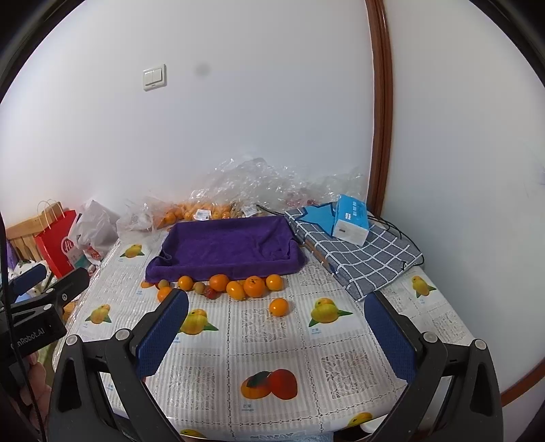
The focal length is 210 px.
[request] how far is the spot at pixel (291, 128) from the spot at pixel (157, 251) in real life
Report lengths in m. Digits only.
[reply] 0.575
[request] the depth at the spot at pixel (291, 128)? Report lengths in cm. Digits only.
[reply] 65.2
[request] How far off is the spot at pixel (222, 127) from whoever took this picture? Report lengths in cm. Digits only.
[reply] 62.2
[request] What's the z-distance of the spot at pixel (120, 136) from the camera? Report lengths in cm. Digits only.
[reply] 56.0
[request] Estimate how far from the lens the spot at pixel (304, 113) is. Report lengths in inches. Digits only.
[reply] 24.7
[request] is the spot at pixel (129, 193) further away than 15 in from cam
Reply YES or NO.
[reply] YES.
